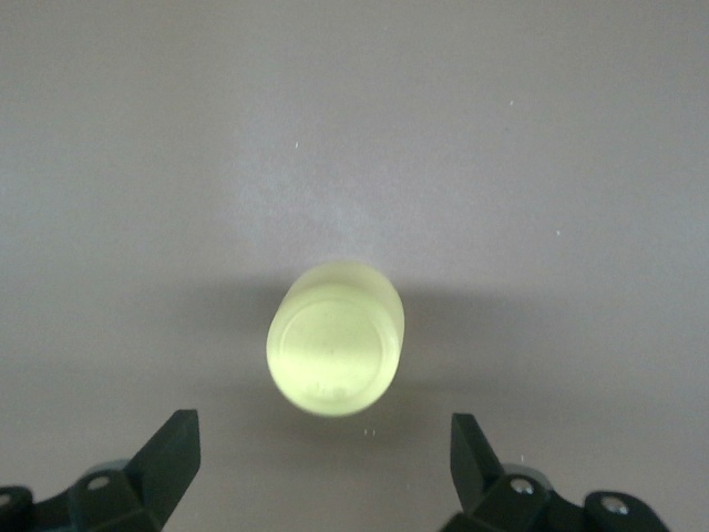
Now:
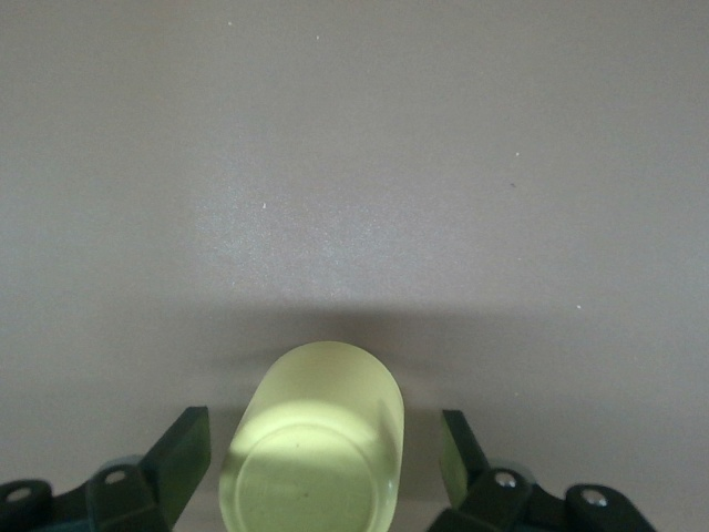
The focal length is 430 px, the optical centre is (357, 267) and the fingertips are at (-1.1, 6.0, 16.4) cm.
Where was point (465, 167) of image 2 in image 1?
[467, 115]
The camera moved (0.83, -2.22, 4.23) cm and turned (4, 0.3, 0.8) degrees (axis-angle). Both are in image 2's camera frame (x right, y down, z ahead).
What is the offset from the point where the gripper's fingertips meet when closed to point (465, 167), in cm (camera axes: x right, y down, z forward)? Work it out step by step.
Match in image 1: (467, 115)
Lens distortion: small
Corrected for the turn = (467, 115) rotated by (-4, -0.3, -0.8) degrees = (460, 147)
Shift in y = 147 - 167 = -20 px
Pixels from centre = 147 - 267 = -120 px
Depth = (focal length · move down - pixels from centre · move ahead) / shift = (430 · (-2.22) - (-120) · 4.23) / (-20) = (-954.6 - (-507.6)) / (-20) = -447 / (-20) = 22.4 cm
Right of the camera = (x - centre x) · depth / focal length = (465 - 357) · 22.4 / 430 = 5.6 cm
Down from the camera = (y - centre y) · depth / focal length = (167 - 267) · 22.4 / 430 = -5.2 cm
Offset = (right, down, depth) - fingertips = (5.6, -5.2, 22.4) - (-1.1, 6.0, 16.4) = (6.7, -11.2, 6.0) cm
If I closed now, would that point be between the fingertips? no
